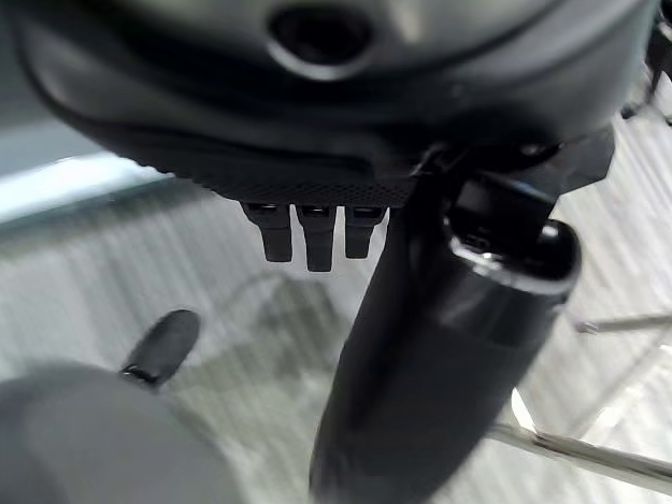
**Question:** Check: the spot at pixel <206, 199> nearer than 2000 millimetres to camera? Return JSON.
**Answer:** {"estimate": true}

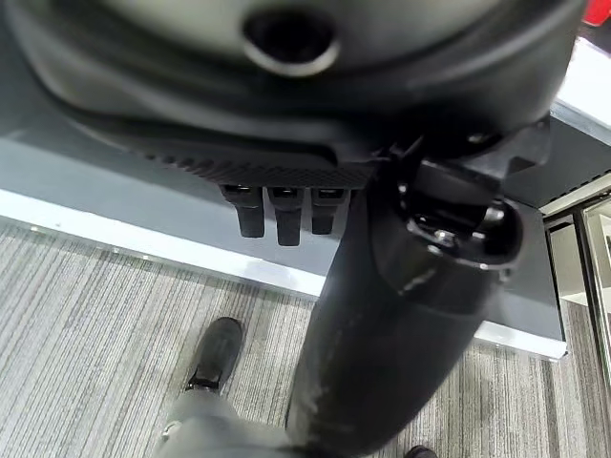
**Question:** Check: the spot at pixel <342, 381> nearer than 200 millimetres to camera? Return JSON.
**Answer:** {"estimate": true}

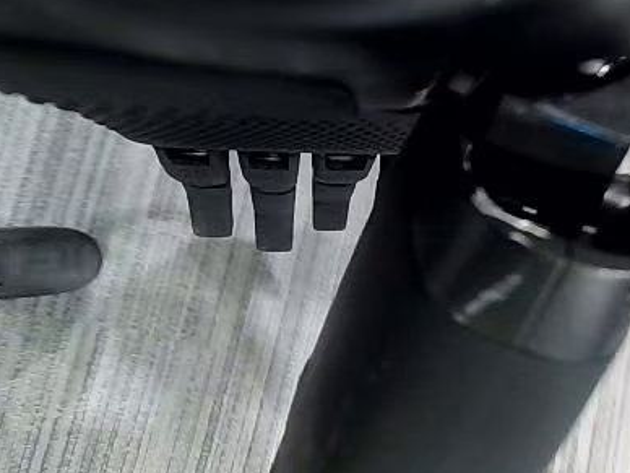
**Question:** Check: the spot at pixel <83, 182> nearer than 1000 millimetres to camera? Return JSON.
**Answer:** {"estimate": true}

